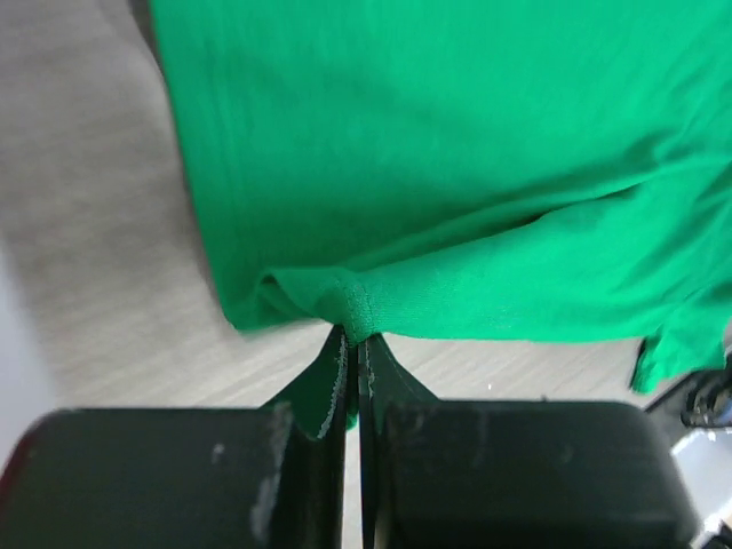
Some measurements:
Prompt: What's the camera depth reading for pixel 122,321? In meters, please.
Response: 0.165 m.

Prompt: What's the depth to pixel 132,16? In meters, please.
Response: 0.133 m, roughly.

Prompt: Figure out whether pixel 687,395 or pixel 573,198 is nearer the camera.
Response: Pixel 573,198 is nearer.

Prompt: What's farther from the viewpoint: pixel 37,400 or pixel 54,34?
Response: My answer is pixel 37,400.

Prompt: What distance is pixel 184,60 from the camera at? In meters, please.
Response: About 0.143 m.

